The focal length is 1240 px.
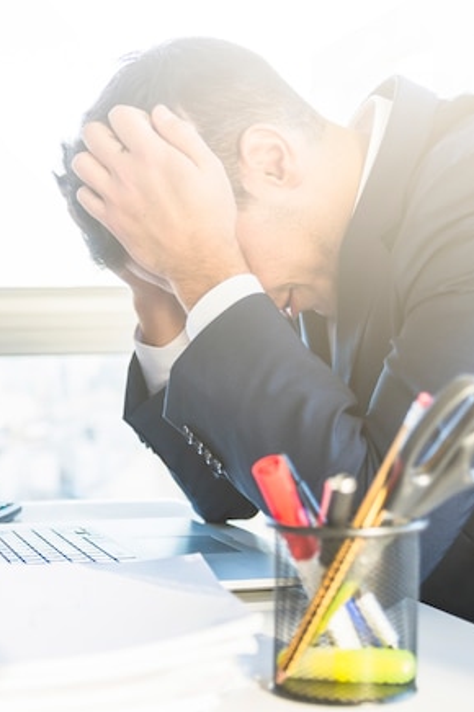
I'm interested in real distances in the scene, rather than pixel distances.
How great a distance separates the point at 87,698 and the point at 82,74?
1618 mm

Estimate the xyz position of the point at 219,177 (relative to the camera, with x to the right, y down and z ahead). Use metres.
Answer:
(-0.02, -0.18, 1.25)

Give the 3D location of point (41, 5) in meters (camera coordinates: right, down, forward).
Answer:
(-0.32, -0.58, 2.07)

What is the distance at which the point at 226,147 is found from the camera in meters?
1.33

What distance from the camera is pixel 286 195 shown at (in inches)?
54.4

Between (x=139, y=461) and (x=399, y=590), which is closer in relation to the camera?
(x=399, y=590)

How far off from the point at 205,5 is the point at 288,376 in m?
1.22

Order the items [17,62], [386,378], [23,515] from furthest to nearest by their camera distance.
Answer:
[17,62] → [23,515] → [386,378]

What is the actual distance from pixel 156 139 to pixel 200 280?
0.52ft

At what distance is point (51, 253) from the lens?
6.81ft

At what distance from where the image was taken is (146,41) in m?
2.10

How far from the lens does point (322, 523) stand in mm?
675

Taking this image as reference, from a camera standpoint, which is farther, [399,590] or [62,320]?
[62,320]

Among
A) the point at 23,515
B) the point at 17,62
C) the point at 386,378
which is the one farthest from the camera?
the point at 17,62

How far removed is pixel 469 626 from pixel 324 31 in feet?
4.90

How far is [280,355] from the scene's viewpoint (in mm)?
1081

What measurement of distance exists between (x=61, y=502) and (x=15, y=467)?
1.50ft

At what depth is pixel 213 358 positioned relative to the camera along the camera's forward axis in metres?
1.09

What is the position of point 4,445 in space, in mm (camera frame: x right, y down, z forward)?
(-399, 153, 2124)

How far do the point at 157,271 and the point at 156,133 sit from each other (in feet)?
0.46

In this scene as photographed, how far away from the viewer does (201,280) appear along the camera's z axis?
1.21m

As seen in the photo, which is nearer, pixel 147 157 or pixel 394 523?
pixel 394 523

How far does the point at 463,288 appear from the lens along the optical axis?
115 cm
